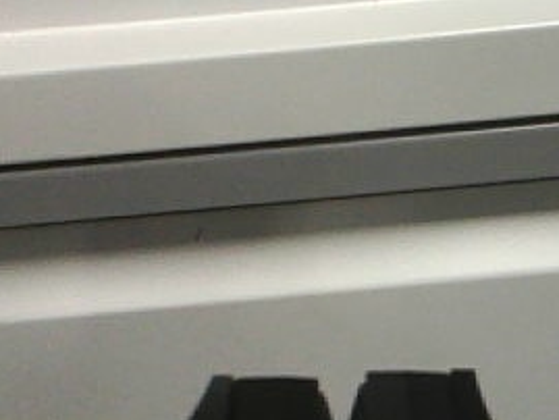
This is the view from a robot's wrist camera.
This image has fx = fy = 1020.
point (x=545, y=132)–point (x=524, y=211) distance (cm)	3
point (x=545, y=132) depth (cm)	24
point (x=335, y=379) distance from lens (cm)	27
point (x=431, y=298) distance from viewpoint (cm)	26
